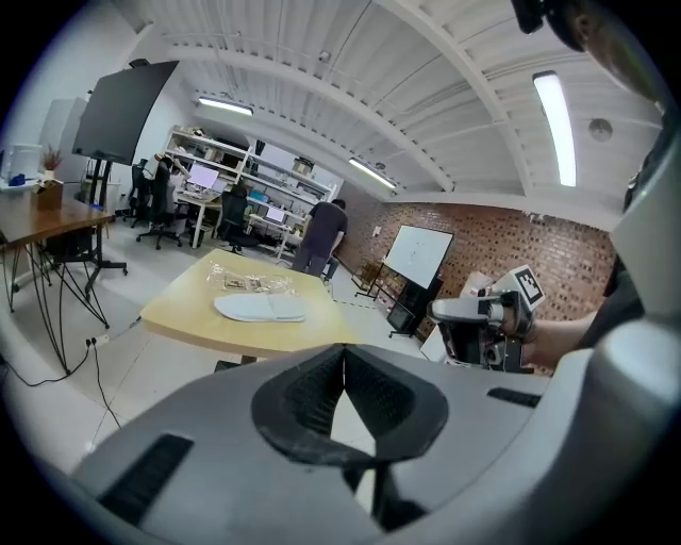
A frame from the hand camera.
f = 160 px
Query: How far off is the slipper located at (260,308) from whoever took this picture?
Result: Approx. 428 millimeters
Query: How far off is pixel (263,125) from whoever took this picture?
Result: Approx. 2748 millimeters
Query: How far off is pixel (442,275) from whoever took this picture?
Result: Approx. 2504 millimeters
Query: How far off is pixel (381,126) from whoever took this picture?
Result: Approx. 1898 millimeters
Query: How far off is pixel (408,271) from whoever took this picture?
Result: Approx. 2605 millimeters
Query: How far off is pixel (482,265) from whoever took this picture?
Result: Approx. 1926 millimeters
